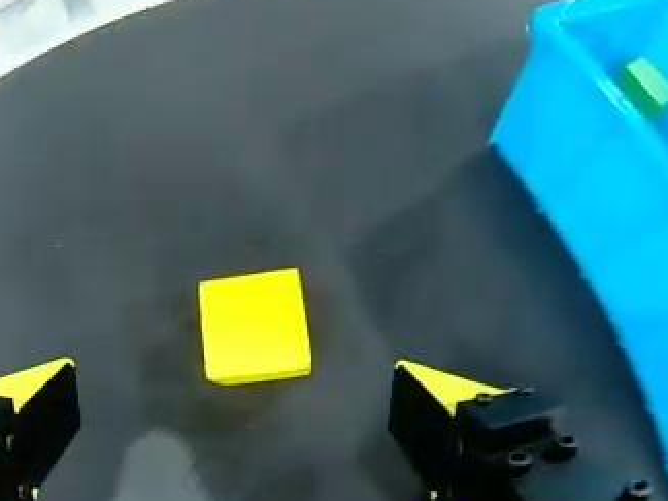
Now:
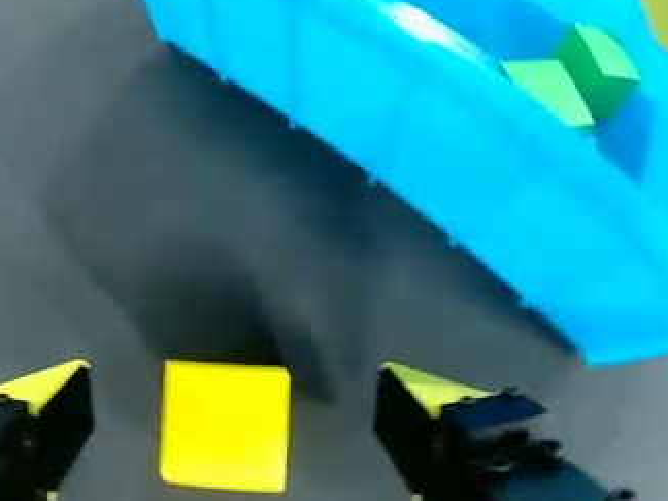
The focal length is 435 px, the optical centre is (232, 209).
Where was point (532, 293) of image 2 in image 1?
out of view
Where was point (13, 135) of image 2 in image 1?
[330, 175]
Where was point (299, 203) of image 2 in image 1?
[570, 345]
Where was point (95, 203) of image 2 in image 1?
[414, 286]
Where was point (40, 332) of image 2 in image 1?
[326, 396]
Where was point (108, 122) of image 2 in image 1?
[435, 207]
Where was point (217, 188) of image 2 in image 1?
[518, 312]
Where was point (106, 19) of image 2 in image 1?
[433, 90]
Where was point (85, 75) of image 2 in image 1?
[413, 144]
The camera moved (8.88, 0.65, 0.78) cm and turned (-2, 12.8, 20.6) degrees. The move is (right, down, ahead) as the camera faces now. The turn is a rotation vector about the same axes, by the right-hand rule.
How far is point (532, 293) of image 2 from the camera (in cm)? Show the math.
Match in image 1: out of view, so can't triangulate
Depth ≈ 11.4 cm
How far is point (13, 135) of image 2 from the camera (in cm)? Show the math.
Match in image 1: (330, 175)
Lens distortion: too large to triangulate
Depth ≈ 17.2 cm
